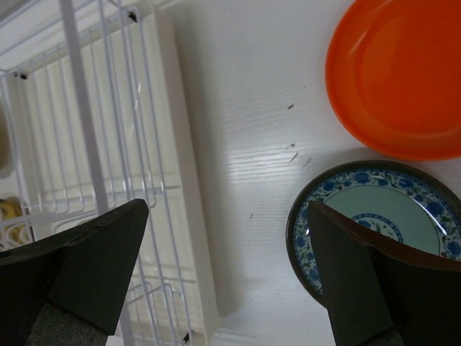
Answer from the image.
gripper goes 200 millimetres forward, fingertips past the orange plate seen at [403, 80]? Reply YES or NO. YES.
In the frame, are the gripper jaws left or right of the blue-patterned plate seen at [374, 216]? left
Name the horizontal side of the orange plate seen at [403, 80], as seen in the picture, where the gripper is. left
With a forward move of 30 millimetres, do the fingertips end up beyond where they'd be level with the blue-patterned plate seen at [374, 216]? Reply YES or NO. NO.
